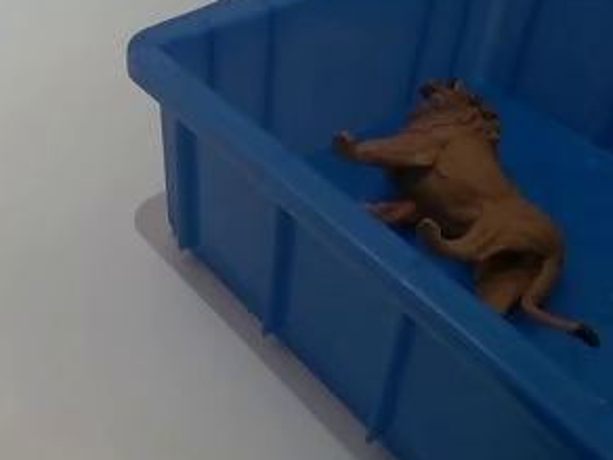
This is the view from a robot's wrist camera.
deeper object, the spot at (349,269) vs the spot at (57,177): spot at (57,177)
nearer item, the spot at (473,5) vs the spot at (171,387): spot at (171,387)
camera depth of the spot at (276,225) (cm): 21.0
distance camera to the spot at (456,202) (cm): 26.6
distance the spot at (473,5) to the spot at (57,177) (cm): 16.8
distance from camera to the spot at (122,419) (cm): 22.2
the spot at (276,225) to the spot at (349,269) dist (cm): 2.5
